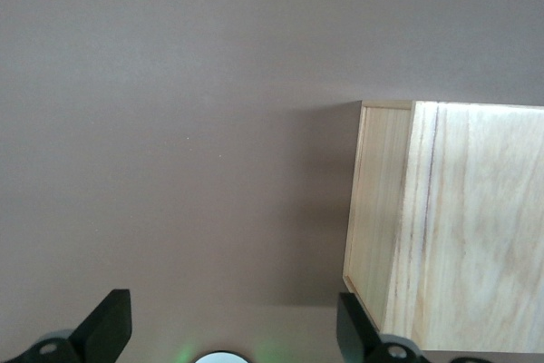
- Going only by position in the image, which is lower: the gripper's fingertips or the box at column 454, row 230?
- In the image, the gripper's fingertips appear lower than the box at column 454, row 230.
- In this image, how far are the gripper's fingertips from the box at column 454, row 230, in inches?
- Around 15.6 inches to the box at column 454, row 230.
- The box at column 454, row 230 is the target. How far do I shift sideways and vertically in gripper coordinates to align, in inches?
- It's 10.5 inches to the right and 1.2 inches down in the gripper's frame.
